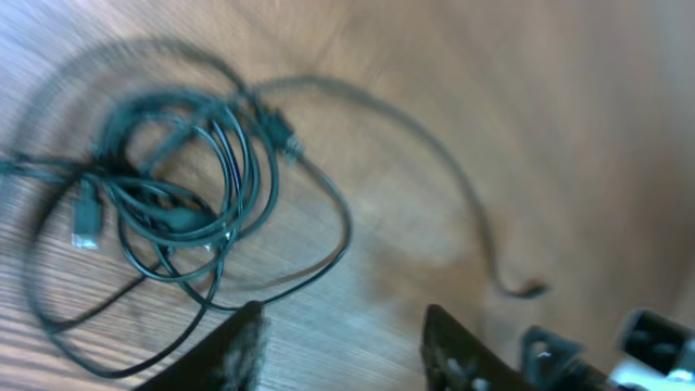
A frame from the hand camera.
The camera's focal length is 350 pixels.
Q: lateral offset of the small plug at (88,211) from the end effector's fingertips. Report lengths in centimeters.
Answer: 11.7 cm left
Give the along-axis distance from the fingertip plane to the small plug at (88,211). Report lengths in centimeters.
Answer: 6.8 cm
